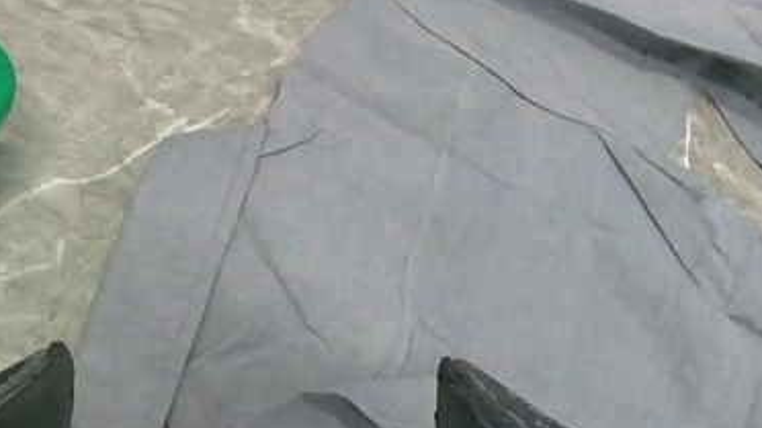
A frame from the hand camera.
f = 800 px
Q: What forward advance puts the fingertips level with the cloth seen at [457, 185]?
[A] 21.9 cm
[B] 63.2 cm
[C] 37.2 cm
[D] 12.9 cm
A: A
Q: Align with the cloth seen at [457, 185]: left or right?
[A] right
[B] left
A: A
